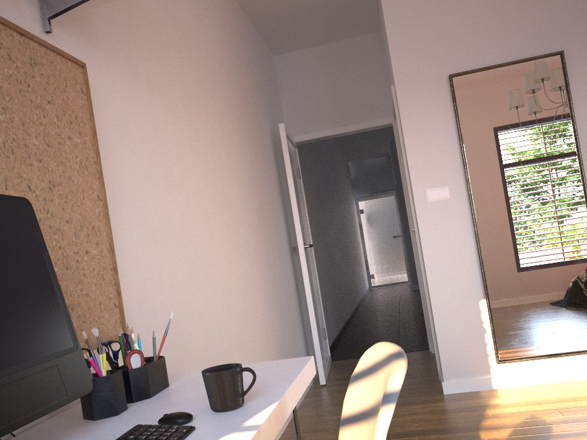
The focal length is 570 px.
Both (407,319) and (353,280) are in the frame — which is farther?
(353,280)

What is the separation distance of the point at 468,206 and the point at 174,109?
2.03 metres

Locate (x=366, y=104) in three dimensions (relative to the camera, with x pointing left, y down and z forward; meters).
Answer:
(-0.66, -1.05, 5.28)

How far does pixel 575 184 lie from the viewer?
3561 millimetres

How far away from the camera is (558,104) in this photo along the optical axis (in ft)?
11.8

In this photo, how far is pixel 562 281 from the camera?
3.55 metres

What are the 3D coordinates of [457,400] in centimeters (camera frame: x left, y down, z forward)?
(-100, 111, 349)

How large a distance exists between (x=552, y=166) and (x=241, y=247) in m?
1.99

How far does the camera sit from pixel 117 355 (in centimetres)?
133

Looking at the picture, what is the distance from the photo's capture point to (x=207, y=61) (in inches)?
127

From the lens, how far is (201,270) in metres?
2.54

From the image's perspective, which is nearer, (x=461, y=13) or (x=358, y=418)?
(x=358, y=418)

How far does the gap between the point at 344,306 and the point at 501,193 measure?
14.1ft

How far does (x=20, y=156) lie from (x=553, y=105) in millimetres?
3227

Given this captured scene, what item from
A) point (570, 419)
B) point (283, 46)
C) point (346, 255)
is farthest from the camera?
point (346, 255)

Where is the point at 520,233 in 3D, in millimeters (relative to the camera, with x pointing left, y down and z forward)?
(-1415, 88, 3606)

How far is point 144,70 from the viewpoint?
90.8 inches

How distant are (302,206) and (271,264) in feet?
4.14

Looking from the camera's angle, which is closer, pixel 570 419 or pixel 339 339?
pixel 570 419

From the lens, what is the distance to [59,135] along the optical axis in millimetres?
1525

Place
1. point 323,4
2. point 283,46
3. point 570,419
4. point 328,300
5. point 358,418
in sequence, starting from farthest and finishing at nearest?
point 328,300 > point 283,46 > point 323,4 > point 570,419 > point 358,418

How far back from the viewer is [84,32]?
1866 mm

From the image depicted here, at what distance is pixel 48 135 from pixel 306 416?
8.90 feet
